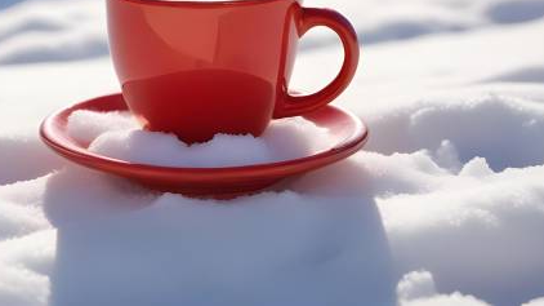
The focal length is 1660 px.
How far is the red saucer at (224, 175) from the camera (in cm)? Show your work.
Edges: (39, 126), (364, 144)
Actual size ≈ 14.3 cm
Apparent size = √((364 - 39)² + (144 - 126)²) = 325 px
Depth = focal length × actual size / apparent size = 1660 × 14.3 / 325 = 73.0 cm
